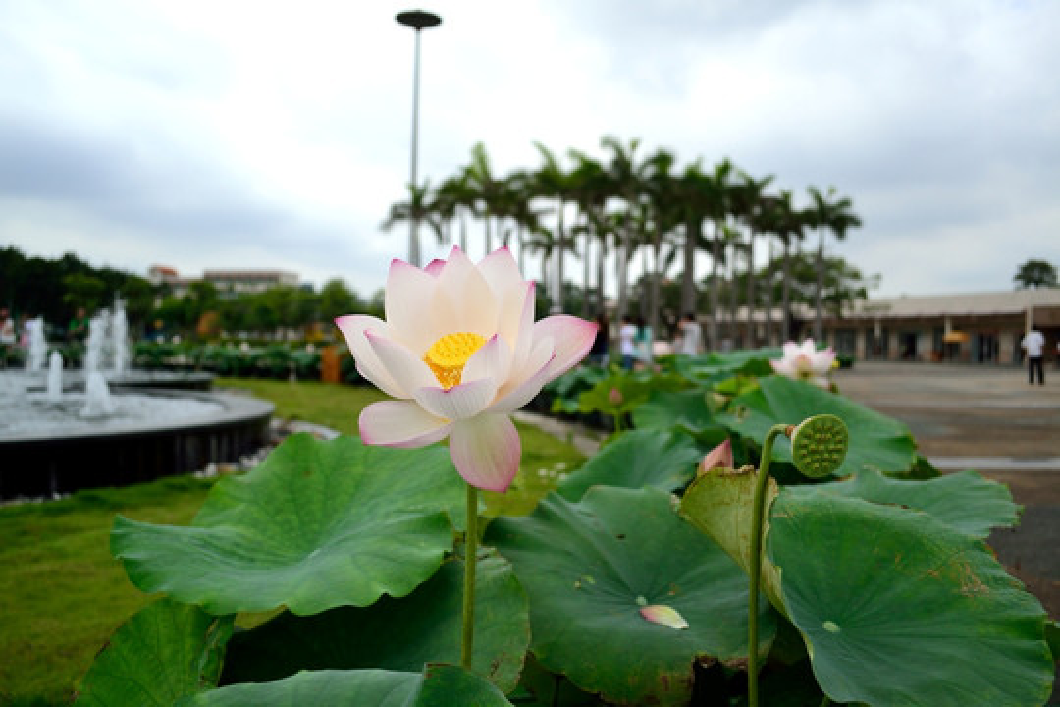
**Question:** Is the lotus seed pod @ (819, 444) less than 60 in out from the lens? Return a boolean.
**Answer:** True

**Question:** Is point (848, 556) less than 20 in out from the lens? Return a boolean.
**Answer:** False

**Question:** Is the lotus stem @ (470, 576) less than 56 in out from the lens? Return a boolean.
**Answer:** True

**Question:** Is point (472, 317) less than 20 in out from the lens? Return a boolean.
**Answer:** False

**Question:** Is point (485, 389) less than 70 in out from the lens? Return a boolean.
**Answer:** True

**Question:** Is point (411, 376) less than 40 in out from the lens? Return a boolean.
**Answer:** True

